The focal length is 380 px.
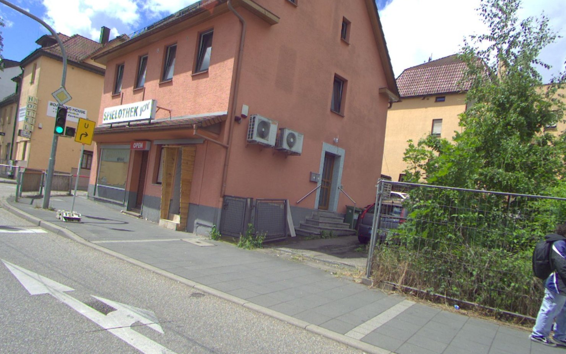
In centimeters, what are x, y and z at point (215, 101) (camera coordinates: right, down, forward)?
(-200, -213, 1122)

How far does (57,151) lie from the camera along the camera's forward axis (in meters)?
26.4

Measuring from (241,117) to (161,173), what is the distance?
4.09 metres

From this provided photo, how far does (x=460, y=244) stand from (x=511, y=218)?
190cm

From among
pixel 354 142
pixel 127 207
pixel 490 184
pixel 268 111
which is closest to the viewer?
pixel 490 184

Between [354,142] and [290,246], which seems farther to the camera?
[354,142]

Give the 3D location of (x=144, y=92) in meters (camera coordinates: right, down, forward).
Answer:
(-5.35, -3.10, 14.66)

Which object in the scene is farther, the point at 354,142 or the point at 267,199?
the point at 354,142

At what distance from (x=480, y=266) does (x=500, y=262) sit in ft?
1.03

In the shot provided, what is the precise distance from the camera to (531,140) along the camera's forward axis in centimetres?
826

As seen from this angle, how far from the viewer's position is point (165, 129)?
1144 cm

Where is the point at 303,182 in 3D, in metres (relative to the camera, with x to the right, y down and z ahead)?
(0.70, 0.18, 13.13)

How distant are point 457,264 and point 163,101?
10.9 m

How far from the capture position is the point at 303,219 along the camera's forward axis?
13.2m

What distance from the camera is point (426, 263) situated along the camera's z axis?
22.0ft

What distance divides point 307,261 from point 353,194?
23.5 ft

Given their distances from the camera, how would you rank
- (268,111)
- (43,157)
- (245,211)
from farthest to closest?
1. (43,157)
2. (268,111)
3. (245,211)

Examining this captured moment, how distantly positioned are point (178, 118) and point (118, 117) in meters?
2.95

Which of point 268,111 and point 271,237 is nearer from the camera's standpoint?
point 271,237

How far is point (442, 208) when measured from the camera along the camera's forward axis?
7081mm

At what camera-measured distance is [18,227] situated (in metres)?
8.77

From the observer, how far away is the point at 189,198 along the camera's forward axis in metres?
11.4

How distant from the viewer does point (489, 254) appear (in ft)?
20.8
